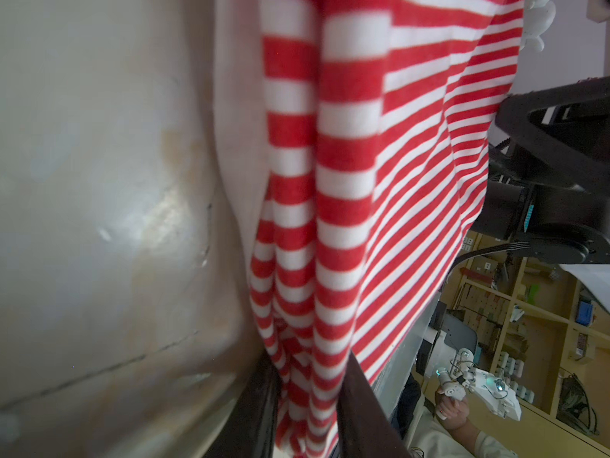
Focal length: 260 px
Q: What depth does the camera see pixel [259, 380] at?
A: 7.6 cm.
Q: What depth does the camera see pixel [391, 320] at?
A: 12.3 cm.
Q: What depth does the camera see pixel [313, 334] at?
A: 6.6 cm.
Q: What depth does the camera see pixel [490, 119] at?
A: 15.5 cm.
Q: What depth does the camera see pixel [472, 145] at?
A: 15.8 cm.
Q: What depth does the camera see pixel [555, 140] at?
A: 14.8 cm.
